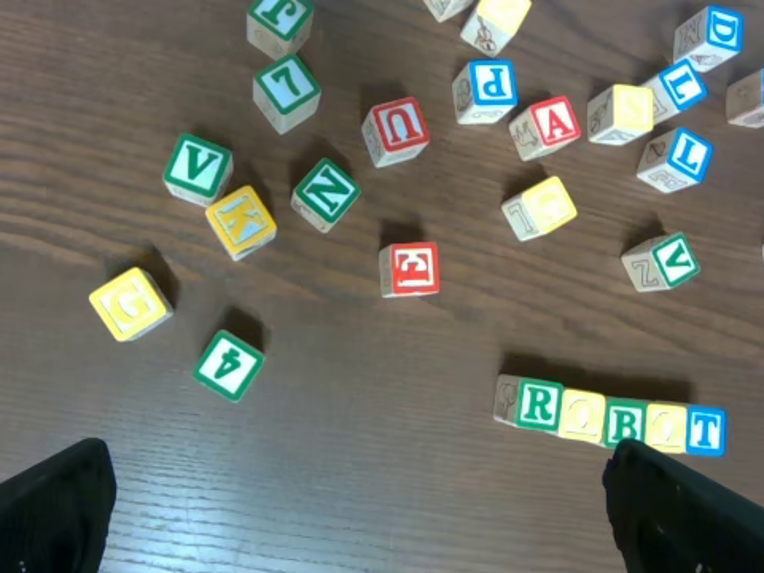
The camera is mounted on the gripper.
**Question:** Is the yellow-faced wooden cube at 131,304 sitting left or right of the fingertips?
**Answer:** left

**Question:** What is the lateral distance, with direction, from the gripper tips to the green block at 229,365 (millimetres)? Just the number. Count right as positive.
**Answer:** -69

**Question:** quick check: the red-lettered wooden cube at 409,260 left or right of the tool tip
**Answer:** right

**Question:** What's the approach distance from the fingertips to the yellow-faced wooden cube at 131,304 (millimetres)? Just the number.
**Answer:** 173

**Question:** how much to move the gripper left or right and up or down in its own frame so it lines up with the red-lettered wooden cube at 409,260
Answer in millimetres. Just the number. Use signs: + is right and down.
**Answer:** 32, 49

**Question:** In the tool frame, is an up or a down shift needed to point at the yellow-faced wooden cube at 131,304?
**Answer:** down

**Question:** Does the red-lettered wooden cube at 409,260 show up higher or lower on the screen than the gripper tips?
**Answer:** higher

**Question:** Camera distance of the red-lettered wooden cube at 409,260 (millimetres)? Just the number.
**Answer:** 309

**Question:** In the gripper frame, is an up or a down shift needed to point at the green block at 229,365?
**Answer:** down

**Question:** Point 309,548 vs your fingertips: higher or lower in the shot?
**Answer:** lower

